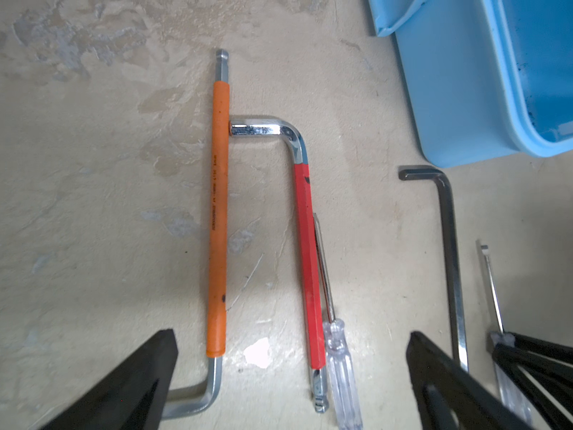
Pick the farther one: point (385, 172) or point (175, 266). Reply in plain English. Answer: Checking point (385, 172) against point (175, 266), the farther from the camera turns out to be point (385, 172).
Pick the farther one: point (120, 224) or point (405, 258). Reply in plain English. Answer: Checking point (120, 224) against point (405, 258), the farther from the camera turns out to be point (405, 258).
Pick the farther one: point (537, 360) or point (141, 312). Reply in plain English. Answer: Checking point (537, 360) against point (141, 312), the farther from the camera turns out to be point (537, 360).
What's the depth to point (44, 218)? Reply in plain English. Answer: The distance between the camera and point (44, 218) comes out to 136 millimeters.
